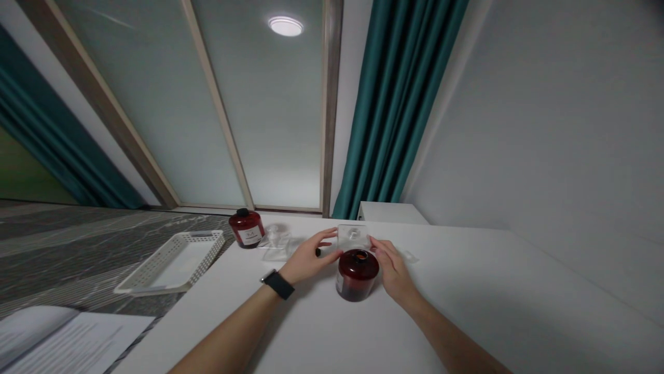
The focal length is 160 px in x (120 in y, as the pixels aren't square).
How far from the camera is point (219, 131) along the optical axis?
131.0cm

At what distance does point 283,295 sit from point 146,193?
2.611 metres

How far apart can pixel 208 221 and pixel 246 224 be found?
640mm

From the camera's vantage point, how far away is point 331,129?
3.739 feet

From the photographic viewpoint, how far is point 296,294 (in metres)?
0.331

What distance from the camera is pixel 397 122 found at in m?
0.973

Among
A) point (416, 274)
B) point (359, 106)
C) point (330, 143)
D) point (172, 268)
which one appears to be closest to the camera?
point (416, 274)

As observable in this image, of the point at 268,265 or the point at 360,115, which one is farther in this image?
the point at 360,115

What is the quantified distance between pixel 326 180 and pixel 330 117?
2.094 feet

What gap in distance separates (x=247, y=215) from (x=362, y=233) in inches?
11.92

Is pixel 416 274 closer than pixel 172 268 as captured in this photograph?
Yes

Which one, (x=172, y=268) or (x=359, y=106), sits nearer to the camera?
(x=172, y=268)

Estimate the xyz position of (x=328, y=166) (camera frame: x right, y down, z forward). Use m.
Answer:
(-0.023, -0.248, 1.328)

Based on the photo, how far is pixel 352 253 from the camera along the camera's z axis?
295 millimetres

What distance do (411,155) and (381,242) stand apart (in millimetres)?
960

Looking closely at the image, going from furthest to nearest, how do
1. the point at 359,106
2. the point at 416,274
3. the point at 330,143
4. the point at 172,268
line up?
the point at 330,143 > the point at 359,106 > the point at 172,268 > the point at 416,274

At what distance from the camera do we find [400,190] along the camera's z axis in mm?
1274

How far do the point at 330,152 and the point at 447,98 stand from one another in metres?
0.847

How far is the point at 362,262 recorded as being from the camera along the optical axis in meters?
0.291

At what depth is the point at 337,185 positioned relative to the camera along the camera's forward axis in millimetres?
1378

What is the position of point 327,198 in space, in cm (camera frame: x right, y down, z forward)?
(-3.9, 11.2, 153.9)

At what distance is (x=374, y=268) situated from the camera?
0.294 meters

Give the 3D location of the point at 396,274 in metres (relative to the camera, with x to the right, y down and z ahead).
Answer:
(0.111, 0.192, 0.279)
